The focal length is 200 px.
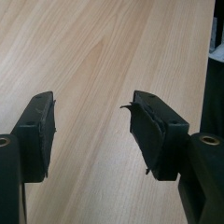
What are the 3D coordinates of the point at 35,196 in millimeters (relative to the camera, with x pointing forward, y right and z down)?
(143, -57, 63)

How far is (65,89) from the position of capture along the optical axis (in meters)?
0.19

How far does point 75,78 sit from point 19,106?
0.195 feet

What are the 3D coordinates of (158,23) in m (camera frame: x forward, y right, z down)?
(0.265, 0.057, -0.111)

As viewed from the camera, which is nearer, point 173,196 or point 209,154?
point 209,154

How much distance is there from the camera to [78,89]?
192 mm

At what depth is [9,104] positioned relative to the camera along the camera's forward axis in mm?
166

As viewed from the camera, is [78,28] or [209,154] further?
[78,28]

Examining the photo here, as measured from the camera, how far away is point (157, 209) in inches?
6.50

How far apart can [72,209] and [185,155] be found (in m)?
0.10

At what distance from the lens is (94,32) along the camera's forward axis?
0.23 metres

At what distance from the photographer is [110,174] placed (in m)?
0.17

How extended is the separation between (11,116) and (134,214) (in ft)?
0.41

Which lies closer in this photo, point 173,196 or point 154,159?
point 154,159

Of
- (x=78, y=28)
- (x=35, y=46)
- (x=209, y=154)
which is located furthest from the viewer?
(x=78, y=28)

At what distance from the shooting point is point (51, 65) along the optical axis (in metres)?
0.20

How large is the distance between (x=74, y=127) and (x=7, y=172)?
11.9 centimetres

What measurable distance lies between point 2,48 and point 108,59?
11.0cm

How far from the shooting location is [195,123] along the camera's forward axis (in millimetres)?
212

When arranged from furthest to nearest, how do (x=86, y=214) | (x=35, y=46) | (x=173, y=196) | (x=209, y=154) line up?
(x=35, y=46) > (x=173, y=196) > (x=86, y=214) > (x=209, y=154)

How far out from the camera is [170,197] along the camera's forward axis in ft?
0.57

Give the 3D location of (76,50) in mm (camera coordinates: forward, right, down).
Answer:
(211, -38, -65)
